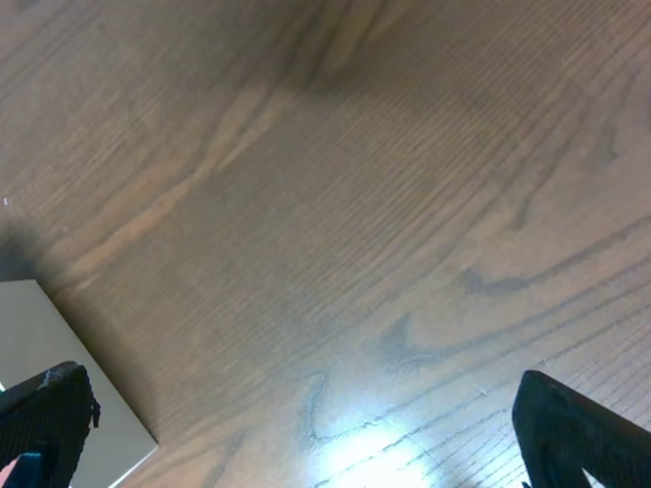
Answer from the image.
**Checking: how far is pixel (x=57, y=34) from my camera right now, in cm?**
38.6 cm

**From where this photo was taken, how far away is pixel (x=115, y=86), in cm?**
37.5 cm

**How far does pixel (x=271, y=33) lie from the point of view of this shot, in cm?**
35.3 cm

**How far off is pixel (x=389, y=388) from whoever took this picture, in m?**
0.333 m

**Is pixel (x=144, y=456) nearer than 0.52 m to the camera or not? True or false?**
true

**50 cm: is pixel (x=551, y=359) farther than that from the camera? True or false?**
false

